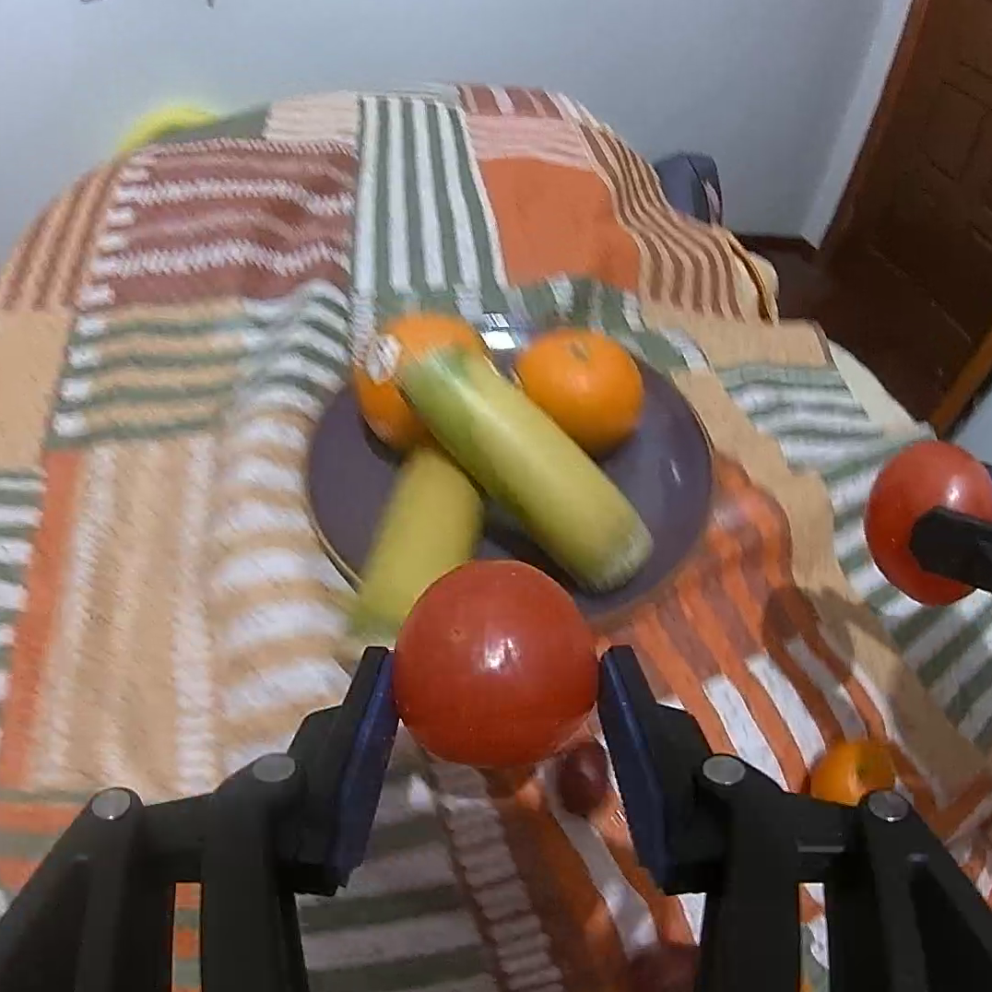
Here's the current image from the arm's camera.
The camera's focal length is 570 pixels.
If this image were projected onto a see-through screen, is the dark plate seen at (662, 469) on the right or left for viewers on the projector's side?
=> right
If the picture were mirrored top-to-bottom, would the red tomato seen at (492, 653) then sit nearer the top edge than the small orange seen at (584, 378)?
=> yes
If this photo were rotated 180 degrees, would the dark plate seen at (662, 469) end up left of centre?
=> yes
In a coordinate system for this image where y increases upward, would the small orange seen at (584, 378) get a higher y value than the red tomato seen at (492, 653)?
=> yes
